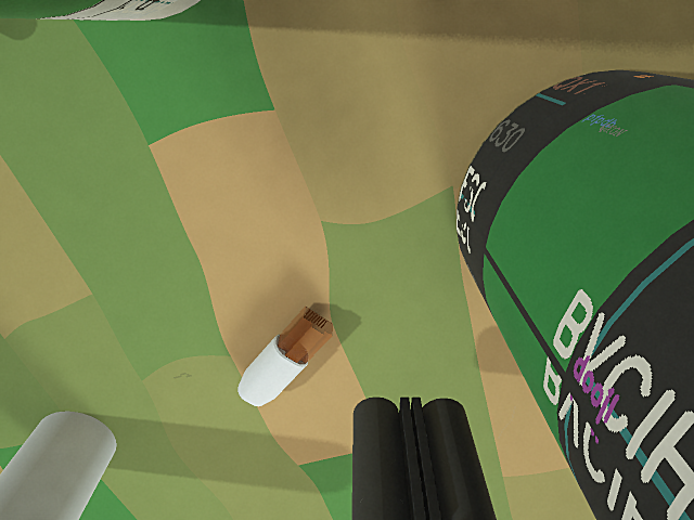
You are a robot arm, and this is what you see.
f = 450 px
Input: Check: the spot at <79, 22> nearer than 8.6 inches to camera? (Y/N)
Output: Y
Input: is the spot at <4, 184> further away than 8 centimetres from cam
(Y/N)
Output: Y
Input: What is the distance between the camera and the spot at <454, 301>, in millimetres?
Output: 152 millimetres
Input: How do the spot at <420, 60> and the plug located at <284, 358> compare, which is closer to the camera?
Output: The spot at <420, 60>
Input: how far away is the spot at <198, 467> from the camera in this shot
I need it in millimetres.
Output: 189 millimetres
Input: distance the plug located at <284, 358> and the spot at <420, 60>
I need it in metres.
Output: 0.098 metres
